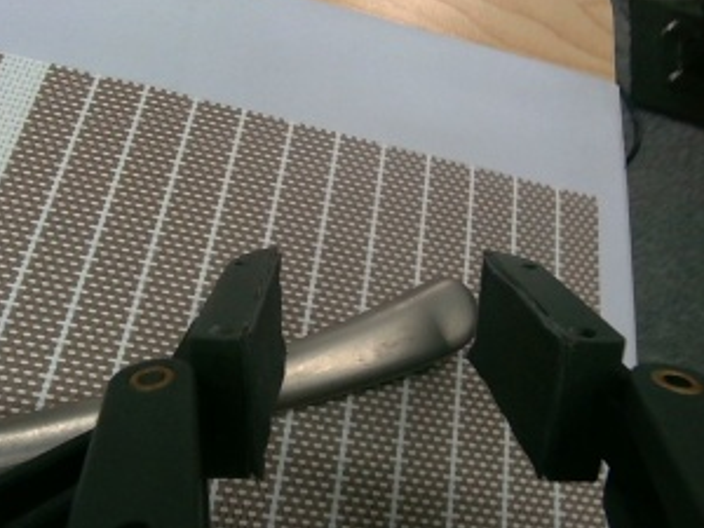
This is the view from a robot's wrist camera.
I'm trying to figure out if the spot at (376, 303) or the spot at (559, 73) is closer to the camera. Which?
=> The spot at (376, 303).
Report the depth value at the spot at (146, 55). (in centimeters) Roughly is fine. Don't use digits.
=> Thirteen centimetres.
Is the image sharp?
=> It is a little soft and grainy, but the main objects are clear.
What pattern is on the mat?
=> It has a brown and white woven texture with pale stripes running across it.
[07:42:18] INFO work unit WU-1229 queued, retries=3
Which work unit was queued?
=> WU-1229
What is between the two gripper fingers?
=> A metal utensil handle
Please tell me whether the spot at (52, 8) or the spot at (146, 341) is farther from the camera.
=> The spot at (52, 8).
The metal utensil located at (369, 343) or the spot at (583, 447): which one is nearer the camera?
=> The spot at (583, 447).
